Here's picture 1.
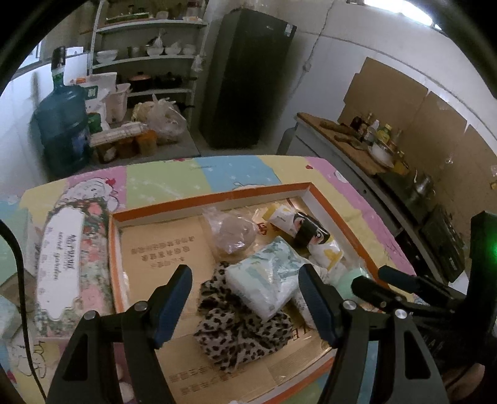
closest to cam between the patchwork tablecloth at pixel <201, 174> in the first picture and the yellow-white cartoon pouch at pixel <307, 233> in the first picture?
The yellow-white cartoon pouch
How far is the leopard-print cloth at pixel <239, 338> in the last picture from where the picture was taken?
About 5 inches
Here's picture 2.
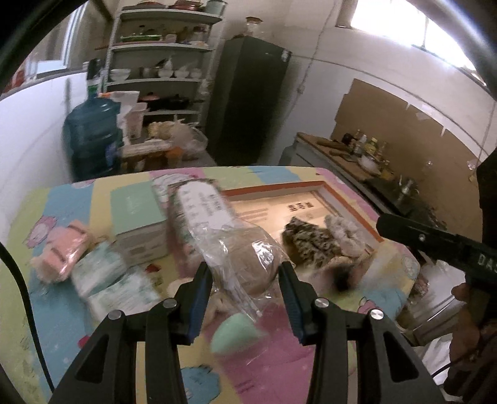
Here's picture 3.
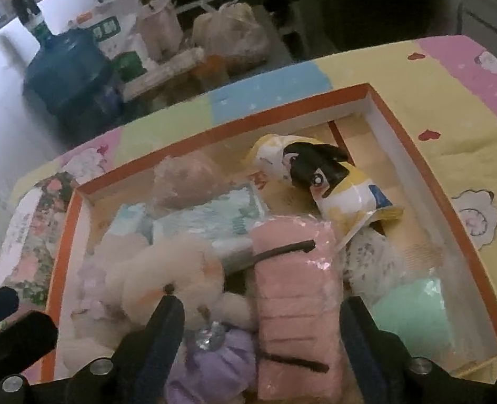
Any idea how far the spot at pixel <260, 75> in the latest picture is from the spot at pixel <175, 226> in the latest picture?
About 10 inches
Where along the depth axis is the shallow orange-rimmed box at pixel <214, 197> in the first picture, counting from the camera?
About 9 inches
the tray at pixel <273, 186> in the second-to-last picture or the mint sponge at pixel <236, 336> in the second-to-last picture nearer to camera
The mint sponge
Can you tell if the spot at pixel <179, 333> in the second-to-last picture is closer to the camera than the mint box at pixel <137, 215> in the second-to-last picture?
Yes
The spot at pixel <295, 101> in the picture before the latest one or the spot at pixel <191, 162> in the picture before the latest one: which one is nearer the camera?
The spot at pixel <191, 162> in the picture before the latest one
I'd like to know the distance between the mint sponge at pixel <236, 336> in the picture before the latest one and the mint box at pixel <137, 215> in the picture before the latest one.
About 7 inches
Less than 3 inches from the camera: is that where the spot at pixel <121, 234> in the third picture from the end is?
No
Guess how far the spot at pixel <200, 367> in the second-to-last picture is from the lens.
About 6 inches
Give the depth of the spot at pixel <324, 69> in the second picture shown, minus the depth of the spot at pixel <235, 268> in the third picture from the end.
46 inches
